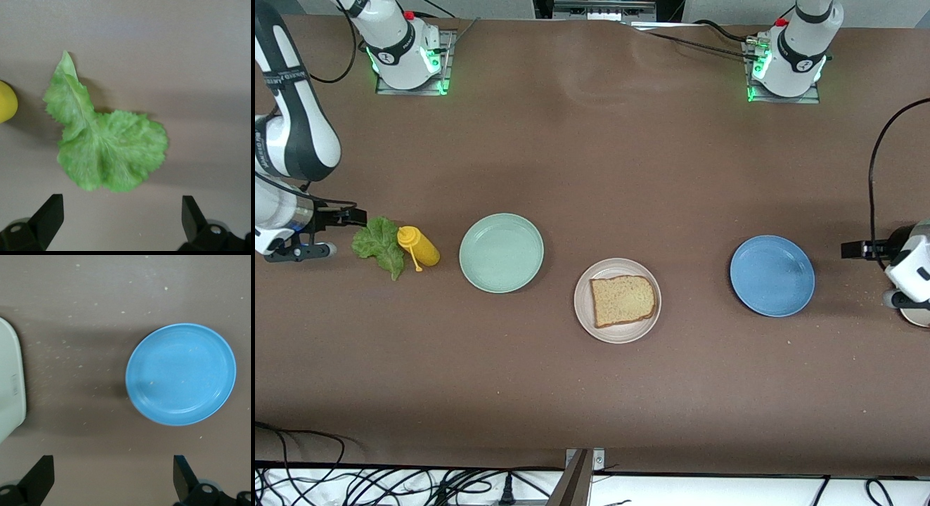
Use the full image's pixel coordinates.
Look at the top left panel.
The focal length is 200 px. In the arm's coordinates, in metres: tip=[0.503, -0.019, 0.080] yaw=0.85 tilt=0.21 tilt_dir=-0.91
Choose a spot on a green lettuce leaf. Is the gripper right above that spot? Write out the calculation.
Green lettuce leaf: pixel (107, 149)
Going straight down, the gripper lands at: (130, 157)
Gap right in the picture ≈ -0.026 m
Gap up in the picture ≈ 0.011 m
Picture right, in the arm's axes = (cos(yaw), sin(yaw)) = (cos(0.85), sin(0.85)) = (0.660, 0.751)
Picture up, in the arm's axes = (-sin(yaw), cos(yaw)) = (-0.751, 0.660)
Move = gap right · picture right + gap up · picture up = -0.026 · (0.660, 0.751) + 0.011 · (-0.751, 0.660) = (-0.025, -0.012) m
Target = tip + move = (0.503, -0.019) + (-0.025, -0.012) = (0.478, -0.031) m
Distance to move = √((-0.025)² + (-0.012)²) = 0.028 m
Lined up (within 0.02 m)? 0.028 ≥ 0.02, so no
